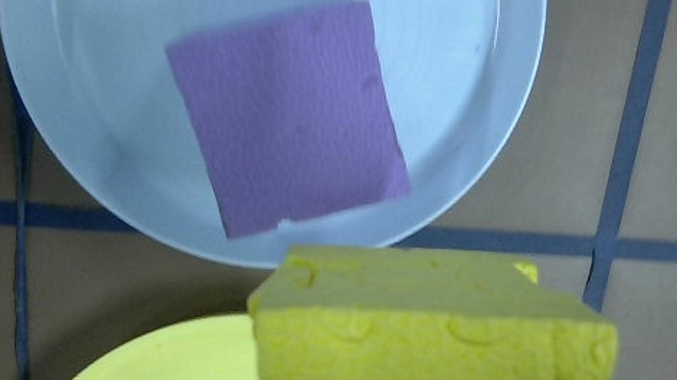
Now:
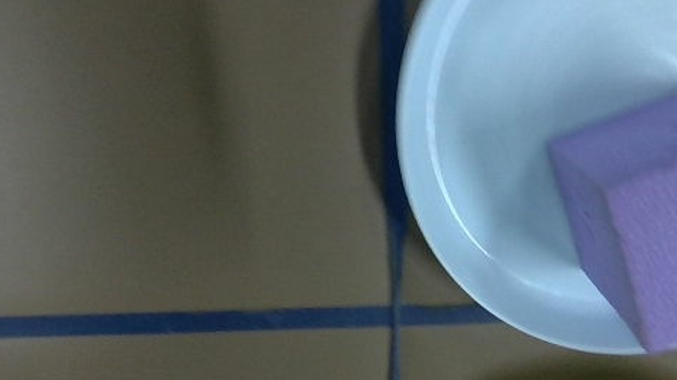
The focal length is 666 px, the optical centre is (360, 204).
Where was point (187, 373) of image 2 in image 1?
out of view
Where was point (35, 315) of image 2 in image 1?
out of view
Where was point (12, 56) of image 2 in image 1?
out of view
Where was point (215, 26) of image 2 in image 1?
out of view
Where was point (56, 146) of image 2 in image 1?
out of view
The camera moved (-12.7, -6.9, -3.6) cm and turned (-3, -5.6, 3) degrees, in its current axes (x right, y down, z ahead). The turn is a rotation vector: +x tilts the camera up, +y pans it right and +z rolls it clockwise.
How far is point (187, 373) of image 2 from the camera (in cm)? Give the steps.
Match in image 1: out of view, so can't triangulate
Depth by eye ≈ 30.2 cm
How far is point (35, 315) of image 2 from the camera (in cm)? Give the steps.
Match in image 1: out of view, so can't triangulate
Depth by eye ≈ 29.0 cm
